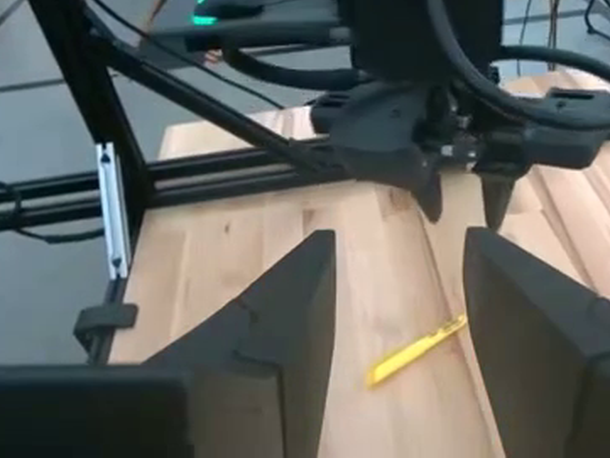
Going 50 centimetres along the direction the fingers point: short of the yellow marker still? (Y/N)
N

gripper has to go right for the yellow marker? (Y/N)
Y

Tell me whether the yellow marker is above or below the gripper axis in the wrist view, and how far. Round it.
Jog 28 centimetres down.

